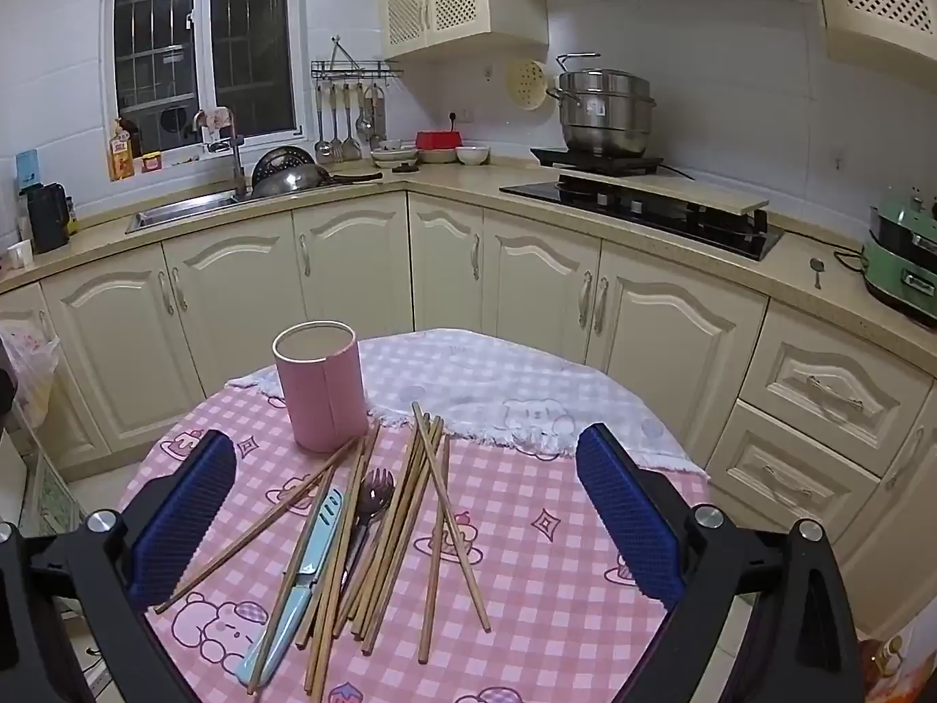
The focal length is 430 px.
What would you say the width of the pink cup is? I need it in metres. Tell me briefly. Roughly 0.076 meters.
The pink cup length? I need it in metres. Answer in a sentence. I'd guess 0.128 meters.
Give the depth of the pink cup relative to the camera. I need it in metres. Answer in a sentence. The pink cup sits about 0.375 meters away.
